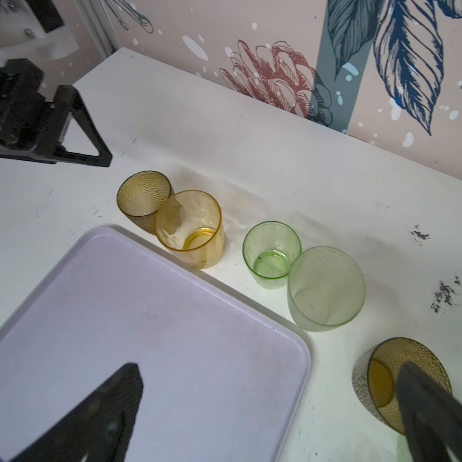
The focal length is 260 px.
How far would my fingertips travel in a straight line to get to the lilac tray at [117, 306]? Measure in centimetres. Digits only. 34.6
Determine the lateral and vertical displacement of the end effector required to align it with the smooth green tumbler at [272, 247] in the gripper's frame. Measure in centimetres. right: 0.8; down: 11.8
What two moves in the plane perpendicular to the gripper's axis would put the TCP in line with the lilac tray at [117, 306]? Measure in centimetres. left: 20.9; down: 17.0
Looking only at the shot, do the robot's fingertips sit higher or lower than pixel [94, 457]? higher
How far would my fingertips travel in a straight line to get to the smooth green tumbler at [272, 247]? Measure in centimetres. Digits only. 30.3
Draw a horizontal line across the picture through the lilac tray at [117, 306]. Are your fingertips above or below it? below
